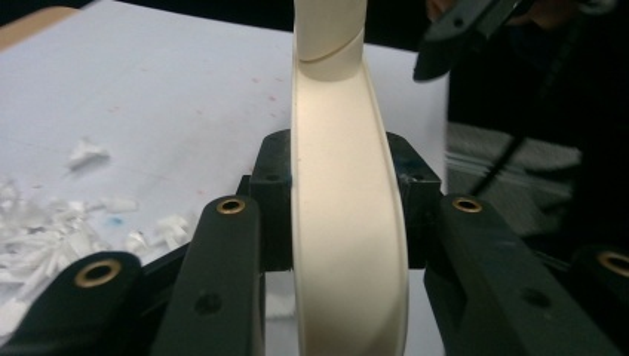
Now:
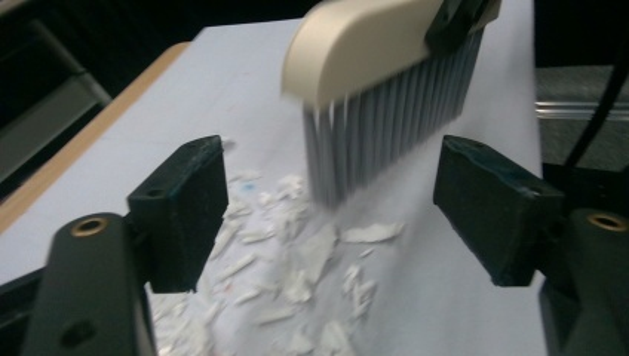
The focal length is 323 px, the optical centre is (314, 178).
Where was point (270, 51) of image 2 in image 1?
[180, 49]
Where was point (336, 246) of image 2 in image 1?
hidden
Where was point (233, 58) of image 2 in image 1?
[131, 46]
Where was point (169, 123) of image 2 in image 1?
[18, 111]
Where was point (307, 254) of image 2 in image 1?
hidden
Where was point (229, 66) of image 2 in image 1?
[123, 54]
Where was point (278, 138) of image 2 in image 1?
[168, 161]
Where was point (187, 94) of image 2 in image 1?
[56, 76]
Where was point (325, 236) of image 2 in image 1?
hidden
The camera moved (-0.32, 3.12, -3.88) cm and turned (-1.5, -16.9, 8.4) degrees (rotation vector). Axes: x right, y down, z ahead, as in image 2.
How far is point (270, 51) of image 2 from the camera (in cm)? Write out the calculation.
Match in image 1: (180, 49)
Lens distortion: small
Without the rotation = (180, 49) rotated by (1.5, 16.9, -8.4) degrees = (265, 63)
Disparity in y = 63 - 51 = 12 px
Pixels from centre = 63 - 178 = -115 px
Depth = (focal length * move down - pixels from centre * move ahead) / disparity = (323 * 3.12 - (-115) * (-3.88)) / 12 = (1007.76 - 446.2) / 12 = 561.56 / 12 = 46.8 cm
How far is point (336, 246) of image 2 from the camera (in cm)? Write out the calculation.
Match in image 1: hidden, so can't triangulate
Estimated depth ≈ 23.2 cm
